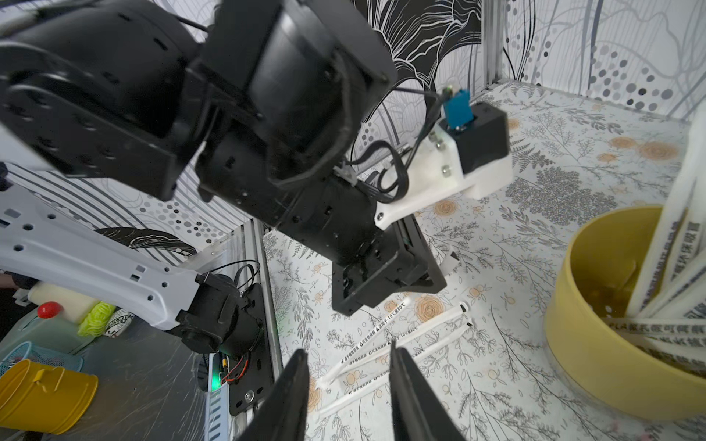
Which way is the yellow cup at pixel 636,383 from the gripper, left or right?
Right.

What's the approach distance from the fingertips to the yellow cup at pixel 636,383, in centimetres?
3.9 cm.

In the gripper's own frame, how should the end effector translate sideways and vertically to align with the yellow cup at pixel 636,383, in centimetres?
Right 18.6 cm and down 7.2 cm.

